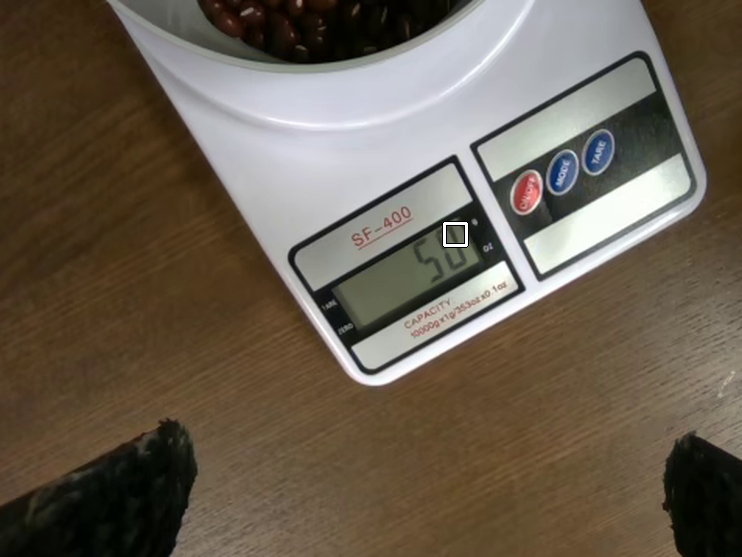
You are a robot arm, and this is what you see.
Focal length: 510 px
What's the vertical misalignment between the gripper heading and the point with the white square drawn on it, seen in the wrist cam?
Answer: 0.008 m up
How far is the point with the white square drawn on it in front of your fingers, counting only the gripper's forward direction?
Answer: About 0.098 m
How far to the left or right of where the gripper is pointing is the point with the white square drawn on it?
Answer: 0.006 m right
